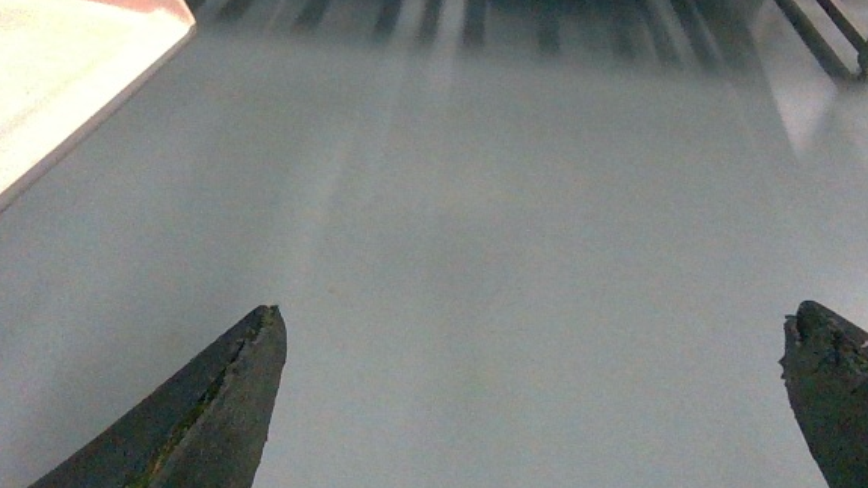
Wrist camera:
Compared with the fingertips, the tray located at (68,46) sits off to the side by two hundred three millimetres to the left.
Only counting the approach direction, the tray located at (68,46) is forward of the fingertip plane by one hundred ninety-eight millimetres.
